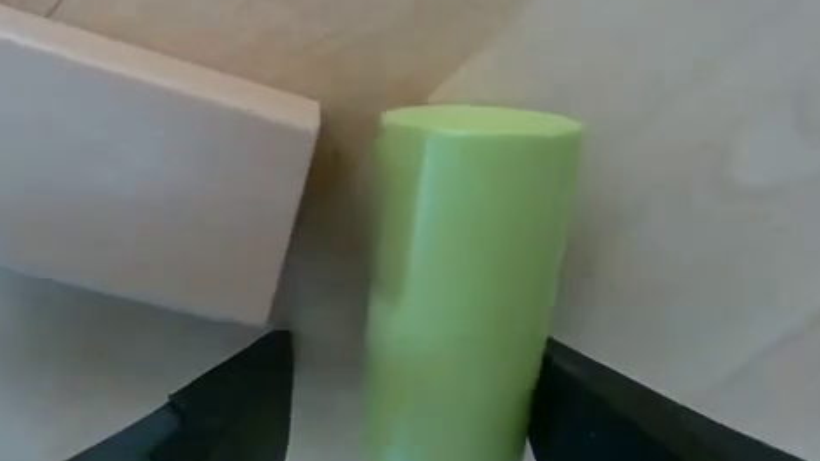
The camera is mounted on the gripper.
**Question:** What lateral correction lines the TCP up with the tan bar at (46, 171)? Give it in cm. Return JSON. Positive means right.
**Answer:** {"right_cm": -5.2}

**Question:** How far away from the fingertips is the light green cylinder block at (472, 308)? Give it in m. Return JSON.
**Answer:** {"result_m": 0.031}

